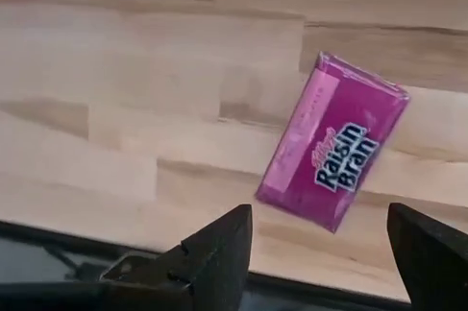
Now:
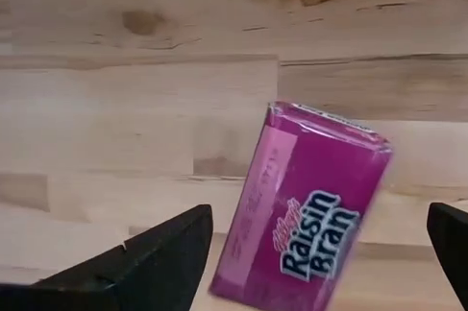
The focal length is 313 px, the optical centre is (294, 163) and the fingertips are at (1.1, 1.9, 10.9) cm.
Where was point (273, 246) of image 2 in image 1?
[311, 162]
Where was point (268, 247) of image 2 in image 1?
[307, 163]
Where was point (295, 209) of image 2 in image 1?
[331, 136]
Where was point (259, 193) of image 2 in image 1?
[305, 121]
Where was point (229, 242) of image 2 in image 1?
[275, 158]
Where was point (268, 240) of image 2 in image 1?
[308, 158]
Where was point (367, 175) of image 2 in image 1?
[389, 115]
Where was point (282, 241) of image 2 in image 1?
[318, 159]
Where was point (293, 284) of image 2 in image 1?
[322, 193]
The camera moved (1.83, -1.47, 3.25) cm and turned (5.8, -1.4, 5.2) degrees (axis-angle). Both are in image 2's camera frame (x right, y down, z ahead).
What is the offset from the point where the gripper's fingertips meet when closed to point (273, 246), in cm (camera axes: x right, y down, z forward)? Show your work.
Match in image 1: (311, 162)
Lens distortion: small
Without the rotation = (311, 162) rotated by (-5.8, 1.4, -5.2) degrees = (320, 192)
Shift in y = 192 - 246 = -54 px
Pixels from centre = 192 - 163 = 29 px
Depth = (focal length · move down - pixels from centre · move ahead) / shift = (313 · (-1.47) - 29 · 3.25) / (-54) = (-460.11 - 94.25) / (-54) = -554.36 / (-54) = 10.3 cm
Right of the camera = (x - centre x) · depth / focal length = (273 - 294) · 10.3 / 313 = -0.7 cm
Down from the camera = (y - centre y) · depth / focal length = (246 - 163) · 10.3 / 313 = 2.7 cm
From the fingertips = (right, down, depth) - fingertips = (-0.7, 2.7, 10.3) - (1.1, 1.9, 10.9) = (-1.8, 0.8, -0.6) cm
If I closed now, would that point be between the fingertips? yes
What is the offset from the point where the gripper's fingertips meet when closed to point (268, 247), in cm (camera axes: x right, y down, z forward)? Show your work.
Match in image 1: (307, 163)
Lens distortion: small
Without the rotation = (307, 163) rotated by (-5.8, 1.4, -5.2) degrees = (316, 193)
Shift in y = 193 - 247 = -54 px
Pixels from centre = 193 - 163 = 30 px
Depth = (focal length · move down - pixels from centre · move ahead) / shift = (313 · (-1.47) - 30 · 3.25) / (-54) = (-460.11 - 97.5) / (-54) = -557.61 / (-54) = 10.3 cm
Right of the camera = (x - centre x) · depth / focal length = (268 - 294) · 10.3 / 313 = -0.9 cm
Down from the camera = (y - centre y) · depth / focal length = (247 - 163) · 10.3 / 313 = 2.8 cm
From the fingertips = (right, down, depth) - fingertips = (-0.9, 2.8, 10.3) - (1.1, 1.9, 10.9) = (-2.0, 0.9, -0.6) cm
If I closed now, would that point be between the fingertips? yes
